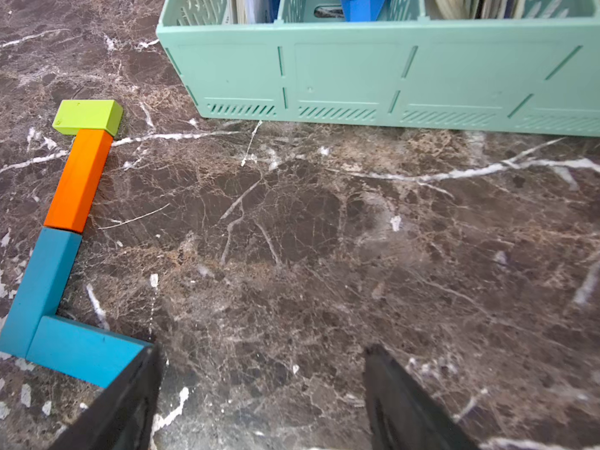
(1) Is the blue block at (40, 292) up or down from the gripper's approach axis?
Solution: Down
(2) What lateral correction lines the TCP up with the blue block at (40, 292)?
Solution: 17.3 cm left
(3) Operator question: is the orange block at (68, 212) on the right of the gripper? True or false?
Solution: False
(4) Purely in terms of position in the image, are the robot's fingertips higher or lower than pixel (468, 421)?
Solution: Higher
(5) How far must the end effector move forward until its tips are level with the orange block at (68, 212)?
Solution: 14.9 cm
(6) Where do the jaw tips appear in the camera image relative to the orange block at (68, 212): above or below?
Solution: Below
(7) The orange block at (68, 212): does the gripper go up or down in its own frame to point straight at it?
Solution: Down
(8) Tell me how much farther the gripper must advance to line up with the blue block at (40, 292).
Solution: 10.6 cm
